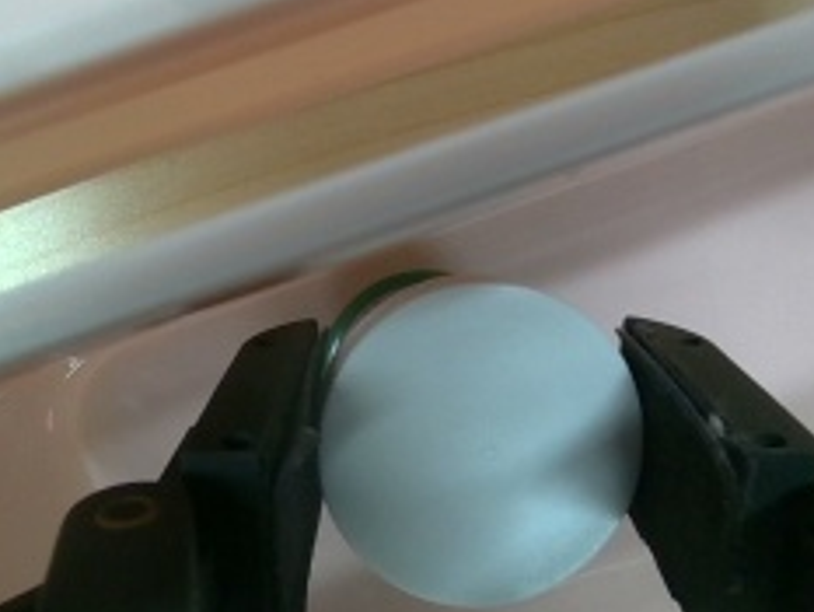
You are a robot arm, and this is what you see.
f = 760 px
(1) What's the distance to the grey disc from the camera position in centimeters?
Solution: The camera is separated from the grey disc by 9.1cm.
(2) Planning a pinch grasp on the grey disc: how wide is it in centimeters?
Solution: Edge to edge, the grey disc spans 3.9cm.
